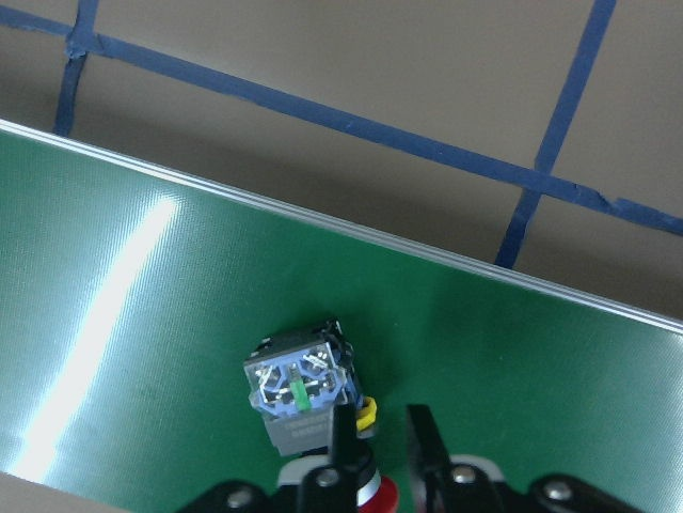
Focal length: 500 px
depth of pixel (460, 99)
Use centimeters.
24.8 cm

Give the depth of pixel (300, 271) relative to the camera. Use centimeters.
19.8 cm

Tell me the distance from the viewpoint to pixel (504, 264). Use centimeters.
26.3 cm

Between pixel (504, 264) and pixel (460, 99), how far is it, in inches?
3.5 in

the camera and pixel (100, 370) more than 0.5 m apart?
no

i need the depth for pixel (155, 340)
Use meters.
0.206 m

